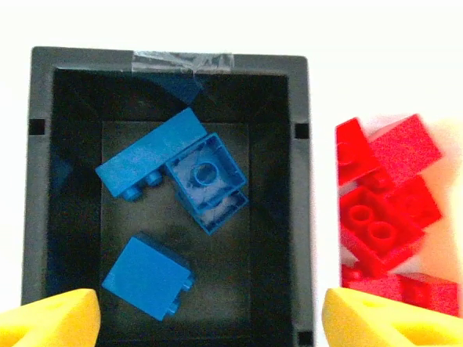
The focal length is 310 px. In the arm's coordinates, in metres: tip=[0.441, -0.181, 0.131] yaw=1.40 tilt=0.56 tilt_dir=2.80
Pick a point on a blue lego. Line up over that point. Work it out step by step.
Blue lego: at (148, 276)
Going straight down, the gripper lands at: (191, 259)
Offset right in the picture ≈ -0.024 m
Offset up in the picture ≈ -0.005 m
Picture right, in the arm's axes = (cos(yaw), sin(yaw)) = (cos(1.40), sin(1.40)) = (0.170, 0.985)
Picture up, in the arm's axes = (-sin(yaw), cos(yaw)) = (-0.985, 0.170)
Move = offset right * picture right + offset up * picture up = -0.024 * (0.170, 0.985) + (-0.005) * (-0.985, 0.170) = (0.001, -0.024) m
Goal = tip + move = (0.441, -0.181) + (0.001, -0.024) = (0.442, -0.205) m
Length of the move = sqrt(0.001^2 + (-0.024)^2) = 0.024 m
Lined up to begin with (within 0.02 m)? 0.024 >= 0.02, so no
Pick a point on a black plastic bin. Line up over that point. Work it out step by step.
Black plastic bin: at (242, 321)
Going straight down, the gripper lands at: (191, 259)
Offset right in the picture ≈ 0.035 m
Offset up in the picture ≈ -0.042 m
Picture right, in the arm's axes = (cos(yaw), sin(yaw)) = (cos(1.40), sin(1.40)) = (0.170, 0.985)
Picture up, in the arm's axes = (-sin(yaw), cos(yaw)) = (-0.985, 0.170)
Move = offset right * picture right + offset up * picture up = 0.035 * (0.170, 0.985) + (-0.042) * (-0.985, 0.170) = (0.047, 0.027) m
Goal = tip + move = (0.441, -0.181) + (0.047, 0.027) = (0.488, -0.154) m
Length of the move = sqrt(0.047^2 + 0.027^2) = 0.054 m
Lined up to begin with (within 0.02 m)? 0.054 >= 0.02, so no
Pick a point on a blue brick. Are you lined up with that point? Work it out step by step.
Blue brick: at (206, 174)
Going straight down, the gripper lands at: (191, 259)
Offset right in the picture ≈ 0.007 m
Offset up in the picture ≈ 0.050 m
Picture right, in the arm's axes = (cos(yaw), sin(yaw)) = (cos(1.40), sin(1.40)) = (0.170, 0.985)
Picture up, in the arm's axes = (-sin(yaw), cos(yaw)) = (-0.985, 0.170)
Move = offset right * picture right + offset up * picture up = 0.007 * (0.170, 0.985) + 0.050 * (-0.985, 0.170) = (-0.048, 0.015) m
Goal = tip + move = (0.441, -0.181) + (-0.048, 0.015) = (0.393, -0.166) m
Length of the move = sqrt((-0.048)^2 + 0.015^2) = 0.050 m
Lined up (within 0.02 m)? 0.050 >= 0.02, so no
